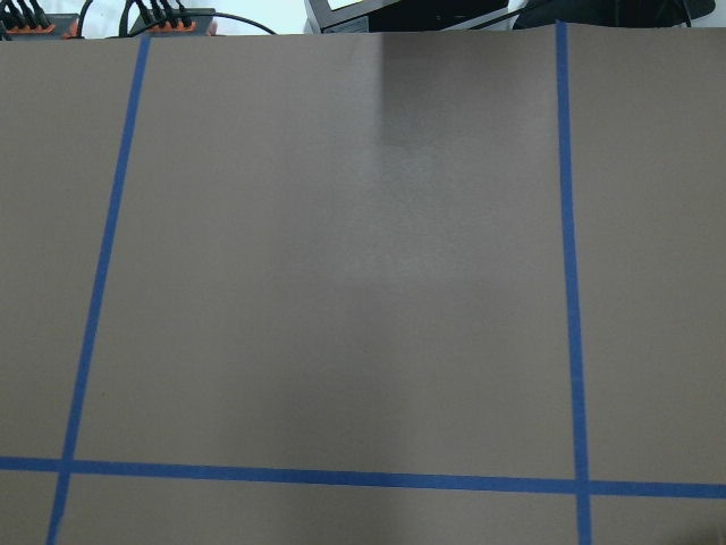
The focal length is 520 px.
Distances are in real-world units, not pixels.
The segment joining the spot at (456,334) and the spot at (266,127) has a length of 254mm.
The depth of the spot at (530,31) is 493mm.
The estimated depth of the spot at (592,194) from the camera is 447mm.
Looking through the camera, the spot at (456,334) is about 424mm away.
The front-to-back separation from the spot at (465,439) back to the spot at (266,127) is 80mm.
